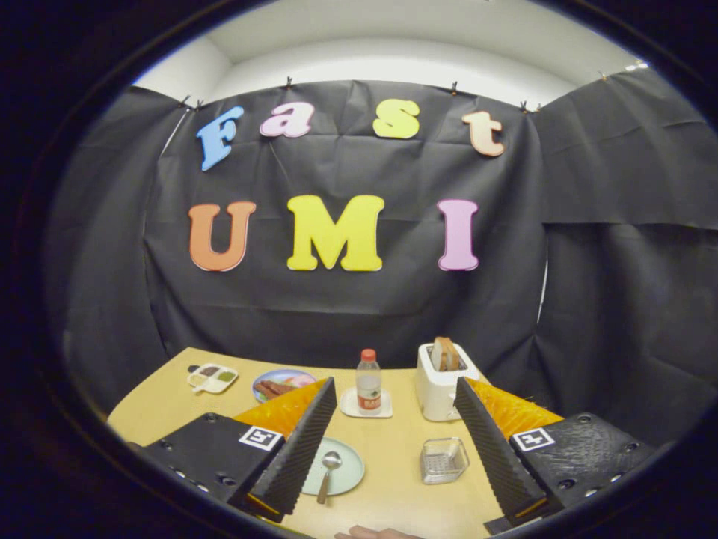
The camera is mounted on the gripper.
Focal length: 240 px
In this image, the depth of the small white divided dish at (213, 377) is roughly 0.610 metres.
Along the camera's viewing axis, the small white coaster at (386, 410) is 0.536 metres out.
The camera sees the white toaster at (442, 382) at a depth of 0.446 metres.
